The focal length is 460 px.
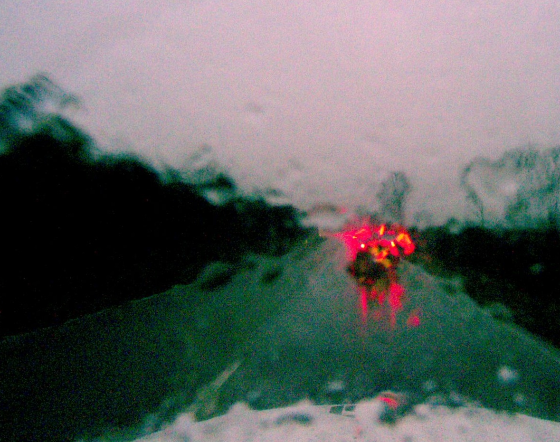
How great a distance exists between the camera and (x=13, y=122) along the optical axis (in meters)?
18.4

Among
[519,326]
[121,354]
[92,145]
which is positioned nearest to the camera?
[121,354]

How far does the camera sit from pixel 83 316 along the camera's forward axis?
31.7 ft

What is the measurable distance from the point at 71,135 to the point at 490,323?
17.0 m

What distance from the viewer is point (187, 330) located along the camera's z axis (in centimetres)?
773

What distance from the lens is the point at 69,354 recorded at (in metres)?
6.57

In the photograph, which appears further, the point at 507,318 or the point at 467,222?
the point at 467,222

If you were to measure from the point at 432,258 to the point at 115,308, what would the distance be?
51.4ft

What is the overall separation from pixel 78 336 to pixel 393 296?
11261mm

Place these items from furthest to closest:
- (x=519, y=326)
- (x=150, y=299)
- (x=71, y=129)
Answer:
(x=71, y=129), (x=150, y=299), (x=519, y=326)

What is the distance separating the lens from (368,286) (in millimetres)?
16458

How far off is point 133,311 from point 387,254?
9500 millimetres

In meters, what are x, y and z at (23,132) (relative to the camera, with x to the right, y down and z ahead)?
(-8.88, -3.05, 18.36)

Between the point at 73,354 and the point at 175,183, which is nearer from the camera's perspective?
the point at 73,354

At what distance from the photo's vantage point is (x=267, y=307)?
9.93m

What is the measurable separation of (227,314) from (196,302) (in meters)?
2.17

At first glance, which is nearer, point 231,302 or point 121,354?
point 121,354

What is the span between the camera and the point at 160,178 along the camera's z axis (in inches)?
1023

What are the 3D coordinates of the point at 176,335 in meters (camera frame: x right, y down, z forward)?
(-1.49, 1.73, 7.34)

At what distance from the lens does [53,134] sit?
67.1 feet

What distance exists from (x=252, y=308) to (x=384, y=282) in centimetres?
805

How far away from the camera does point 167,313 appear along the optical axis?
9539 mm

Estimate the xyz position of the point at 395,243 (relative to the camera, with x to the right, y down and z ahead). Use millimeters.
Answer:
(4351, 842, 16556)
